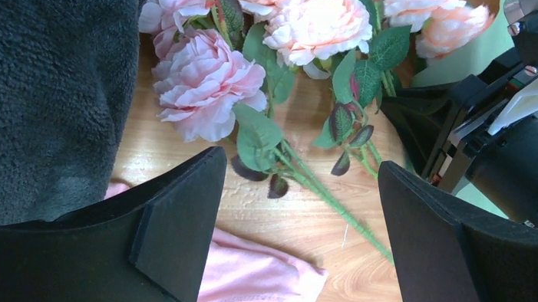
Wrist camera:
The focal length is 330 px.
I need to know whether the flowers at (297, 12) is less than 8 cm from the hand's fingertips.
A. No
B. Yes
A
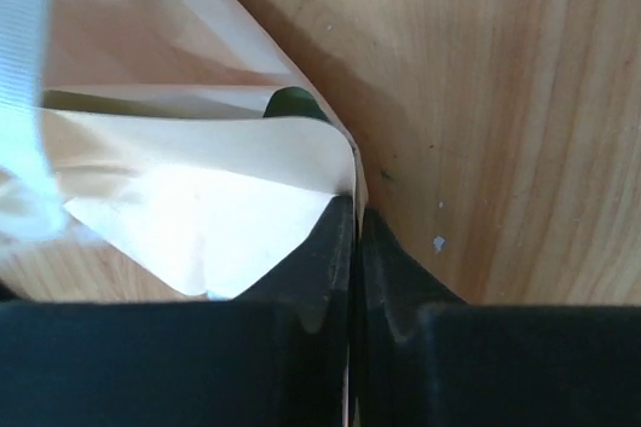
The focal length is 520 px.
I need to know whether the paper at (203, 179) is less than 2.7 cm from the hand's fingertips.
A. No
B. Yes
A
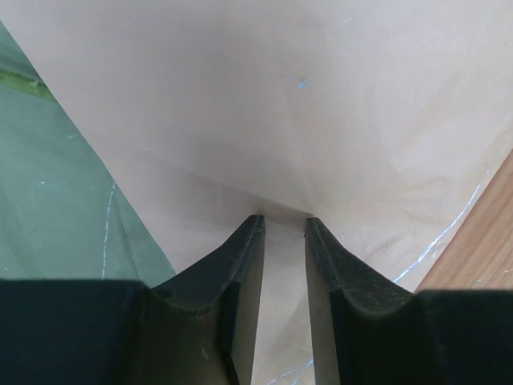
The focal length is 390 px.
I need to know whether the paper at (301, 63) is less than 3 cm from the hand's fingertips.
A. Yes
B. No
B
